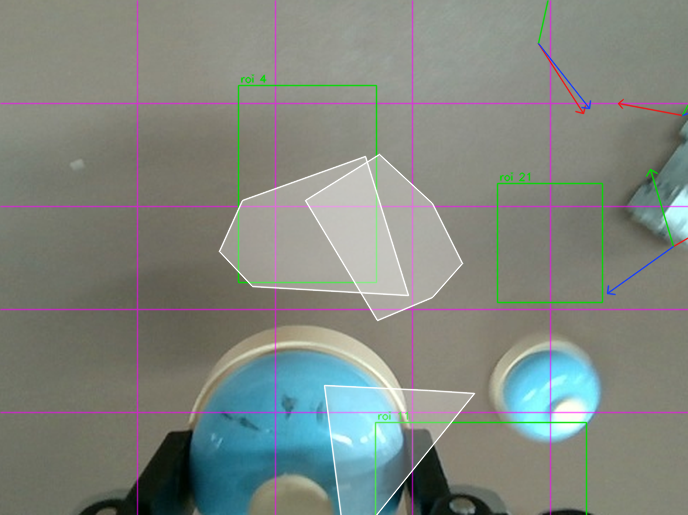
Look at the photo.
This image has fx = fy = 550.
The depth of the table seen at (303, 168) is 12.3 inches.
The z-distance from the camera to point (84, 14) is 11.0 inches.
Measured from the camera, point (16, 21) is 10.9 inches away.
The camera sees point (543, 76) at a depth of 12.2 inches.
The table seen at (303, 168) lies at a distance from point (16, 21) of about 6.6 inches.
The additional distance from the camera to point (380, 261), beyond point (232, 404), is 7.8 inches.
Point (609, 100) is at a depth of 12.5 inches.
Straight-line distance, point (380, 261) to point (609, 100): 6.4 inches.
